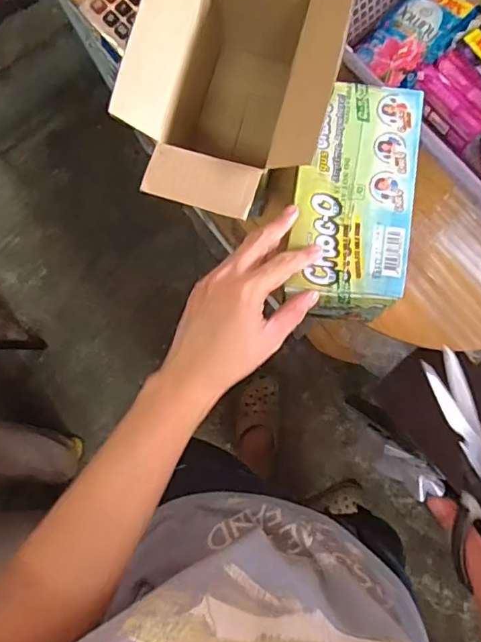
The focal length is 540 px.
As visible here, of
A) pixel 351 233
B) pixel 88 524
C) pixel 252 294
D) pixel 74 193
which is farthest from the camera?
pixel 74 193

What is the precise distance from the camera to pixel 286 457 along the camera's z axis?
1284 millimetres

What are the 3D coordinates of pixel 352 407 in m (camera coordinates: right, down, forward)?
(0.276, 0.211, 1.324)

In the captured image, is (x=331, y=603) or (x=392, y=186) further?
(x=392, y=186)

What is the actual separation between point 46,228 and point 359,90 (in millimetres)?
1101

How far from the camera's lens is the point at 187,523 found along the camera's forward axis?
1.684 ft

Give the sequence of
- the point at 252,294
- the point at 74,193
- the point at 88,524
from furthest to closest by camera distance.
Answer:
the point at 74,193
the point at 252,294
the point at 88,524

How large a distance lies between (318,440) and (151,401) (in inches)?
38.00

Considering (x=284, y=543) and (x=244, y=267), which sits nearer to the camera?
(x=244, y=267)

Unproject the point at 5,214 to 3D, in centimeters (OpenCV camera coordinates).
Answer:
(-60.0, -27.4, 139.4)

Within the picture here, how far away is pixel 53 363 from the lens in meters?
1.370

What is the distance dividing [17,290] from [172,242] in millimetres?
412

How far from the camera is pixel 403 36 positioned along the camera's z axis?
59.3cm

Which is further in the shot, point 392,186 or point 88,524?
point 392,186

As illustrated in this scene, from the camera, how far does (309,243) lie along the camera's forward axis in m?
0.463

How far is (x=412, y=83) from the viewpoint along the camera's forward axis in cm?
58.2

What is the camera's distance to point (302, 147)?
461 mm

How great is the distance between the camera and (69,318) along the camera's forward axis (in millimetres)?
1384

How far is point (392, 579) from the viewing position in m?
0.532

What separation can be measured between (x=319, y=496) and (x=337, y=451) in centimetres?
11.5

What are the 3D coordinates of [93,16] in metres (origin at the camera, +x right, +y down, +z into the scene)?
(-0.175, -0.365, 0.641)

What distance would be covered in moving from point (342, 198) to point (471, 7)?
0.306 meters

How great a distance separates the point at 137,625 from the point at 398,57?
0.592m
